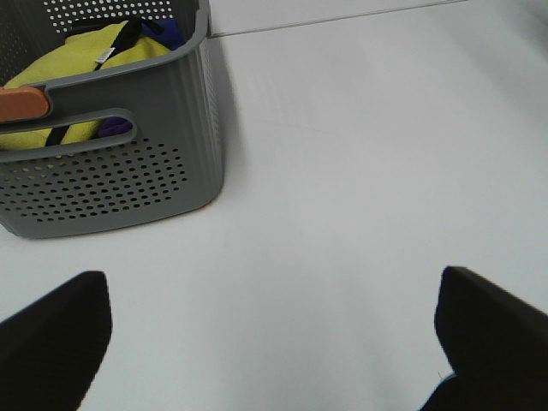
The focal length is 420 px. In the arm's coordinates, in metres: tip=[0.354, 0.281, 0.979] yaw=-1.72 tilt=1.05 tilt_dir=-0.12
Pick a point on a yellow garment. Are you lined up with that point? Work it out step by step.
Yellow garment: pixel (92, 62)
Where the gripper would land if lowered vertically: below the image
Offset right in the image ≈ -0.194 m
Offset up in the image ≈ 0.334 m
Image right, in the arm's axes = (cos(yaw), sin(yaw)) = (cos(-1.72), sin(-1.72)) = (-0.149, -0.989)
Image up, in the arm's axes = (-sin(yaw), cos(yaw)) = (0.989, -0.149)
Move = offset right × image right + offset up × image up = -0.194 × (-0.149, -0.989) + 0.334 × (0.989, -0.149) = (0.359, 0.142) m
New position = tip + move = (0.354, 0.281) + (0.359, 0.142) = (0.713, 0.423) m
Distance to move = √(0.359² + 0.142²) = 0.386 m
Lined up (within 0.02 m)? 0.386 ≥ 0.02, so no
